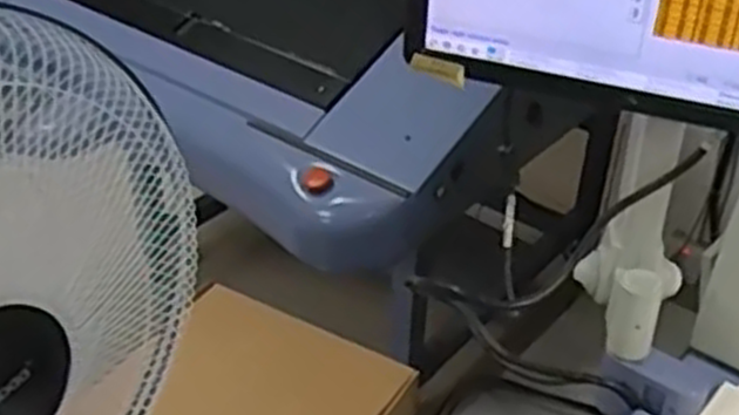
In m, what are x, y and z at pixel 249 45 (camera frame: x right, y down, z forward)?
(-0.207, -0.281, 1.632)

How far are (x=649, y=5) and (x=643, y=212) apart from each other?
22.1cm

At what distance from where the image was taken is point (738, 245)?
0.846m

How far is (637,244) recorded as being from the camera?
0.839 meters

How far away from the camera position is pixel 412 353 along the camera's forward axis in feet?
6.455

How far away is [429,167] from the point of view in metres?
1.404

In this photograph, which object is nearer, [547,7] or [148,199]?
[547,7]

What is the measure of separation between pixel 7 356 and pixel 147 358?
23.6cm

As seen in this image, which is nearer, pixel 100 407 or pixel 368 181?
pixel 100 407

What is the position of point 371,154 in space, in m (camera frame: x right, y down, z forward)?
(0.003, -0.082, 1.440)

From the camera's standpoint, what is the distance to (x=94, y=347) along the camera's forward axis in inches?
33.69

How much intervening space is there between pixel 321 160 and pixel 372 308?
0.917 metres

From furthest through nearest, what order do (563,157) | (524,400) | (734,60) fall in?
(563,157)
(524,400)
(734,60)

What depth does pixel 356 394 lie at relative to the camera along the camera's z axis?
111.3 cm

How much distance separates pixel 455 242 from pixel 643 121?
3.249ft

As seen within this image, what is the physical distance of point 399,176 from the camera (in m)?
1.400

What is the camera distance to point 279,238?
150.8cm

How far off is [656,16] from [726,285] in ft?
1.033

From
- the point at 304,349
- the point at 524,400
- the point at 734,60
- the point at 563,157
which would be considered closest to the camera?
the point at 734,60

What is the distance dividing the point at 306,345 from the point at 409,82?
1.702 ft

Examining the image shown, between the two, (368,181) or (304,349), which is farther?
(368,181)

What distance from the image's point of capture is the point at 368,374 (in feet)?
3.654

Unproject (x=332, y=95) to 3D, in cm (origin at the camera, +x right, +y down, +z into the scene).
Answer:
(-6.0, -18.4, 154.2)
